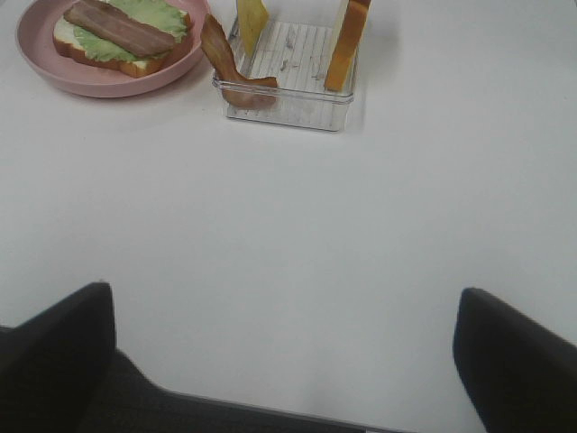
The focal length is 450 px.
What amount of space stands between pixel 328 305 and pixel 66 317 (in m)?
0.27

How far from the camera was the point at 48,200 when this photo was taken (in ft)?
1.29

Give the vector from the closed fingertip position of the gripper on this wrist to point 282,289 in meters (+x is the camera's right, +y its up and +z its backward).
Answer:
(-0.005, -0.038, -0.230)

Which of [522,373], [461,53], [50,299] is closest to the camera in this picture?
[522,373]

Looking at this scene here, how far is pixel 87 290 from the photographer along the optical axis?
107mm

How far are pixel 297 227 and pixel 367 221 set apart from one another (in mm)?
60

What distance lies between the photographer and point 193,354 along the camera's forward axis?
0.32m

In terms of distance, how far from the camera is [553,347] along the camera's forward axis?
8.9cm

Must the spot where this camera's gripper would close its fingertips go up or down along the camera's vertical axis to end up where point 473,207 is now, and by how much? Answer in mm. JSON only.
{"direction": "up", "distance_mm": 25}

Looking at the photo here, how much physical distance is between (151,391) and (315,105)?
0.887ft

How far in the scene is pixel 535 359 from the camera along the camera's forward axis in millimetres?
89

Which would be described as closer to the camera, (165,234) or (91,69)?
(165,234)

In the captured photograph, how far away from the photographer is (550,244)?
14.90 inches

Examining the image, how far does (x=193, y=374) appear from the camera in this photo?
0.31m

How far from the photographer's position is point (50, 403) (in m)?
0.09

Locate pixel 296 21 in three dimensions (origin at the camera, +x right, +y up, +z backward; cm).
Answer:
(0.9, 21.8, -55.0)

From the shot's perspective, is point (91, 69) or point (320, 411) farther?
point (91, 69)

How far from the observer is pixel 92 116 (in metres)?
0.45

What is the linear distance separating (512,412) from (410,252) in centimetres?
28.0

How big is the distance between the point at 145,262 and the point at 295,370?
0.14 metres

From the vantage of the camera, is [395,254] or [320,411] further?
[395,254]

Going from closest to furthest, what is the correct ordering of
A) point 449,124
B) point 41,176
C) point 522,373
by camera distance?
point 522,373
point 41,176
point 449,124

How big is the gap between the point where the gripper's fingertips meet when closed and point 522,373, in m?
0.06

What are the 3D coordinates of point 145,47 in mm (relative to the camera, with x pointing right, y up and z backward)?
(-148, 158, -468)

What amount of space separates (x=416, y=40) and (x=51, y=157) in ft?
1.36

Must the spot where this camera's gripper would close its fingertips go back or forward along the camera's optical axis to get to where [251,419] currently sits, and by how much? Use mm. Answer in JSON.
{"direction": "forward", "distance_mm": 179}

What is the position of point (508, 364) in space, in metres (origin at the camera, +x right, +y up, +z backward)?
(0.047, -0.035, -0.098)
